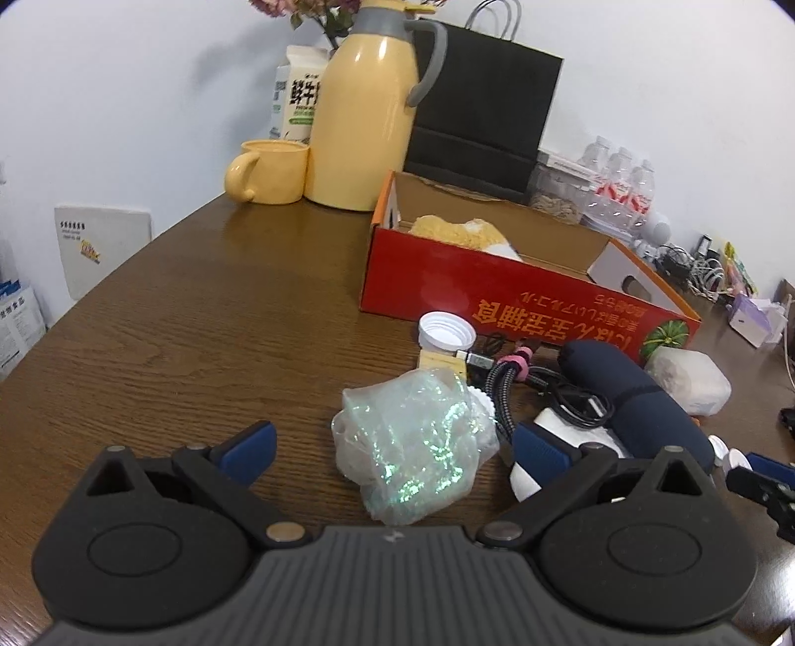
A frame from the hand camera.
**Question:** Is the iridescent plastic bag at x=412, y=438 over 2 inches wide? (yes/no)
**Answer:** yes

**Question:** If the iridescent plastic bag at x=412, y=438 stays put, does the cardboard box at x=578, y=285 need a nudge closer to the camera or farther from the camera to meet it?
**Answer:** closer

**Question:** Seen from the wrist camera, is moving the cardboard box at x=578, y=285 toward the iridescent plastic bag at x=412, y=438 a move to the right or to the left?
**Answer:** left

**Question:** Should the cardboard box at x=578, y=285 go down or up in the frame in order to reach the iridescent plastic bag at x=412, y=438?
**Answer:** down

